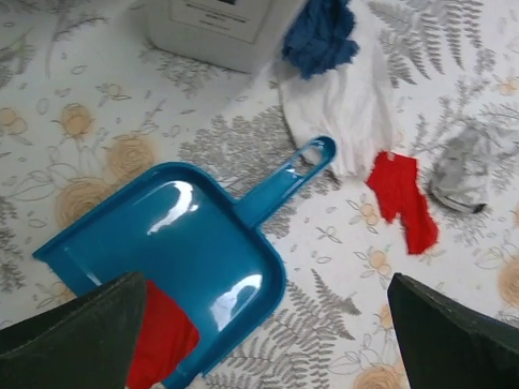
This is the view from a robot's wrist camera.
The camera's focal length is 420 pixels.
If you edit the photo so the blue dustpan at [174, 228] and the dark blue scrap at [319, 46] trade places, would the dark blue scrap at [319, 46] then be on the left or right of the blue dustpan at [174, 228]?
left
Approaching the blue dustpan at [174, 228] to sweep it apart from the dark blue scrap at [319, 46]: come at it from the right or left, in camera terms?
right
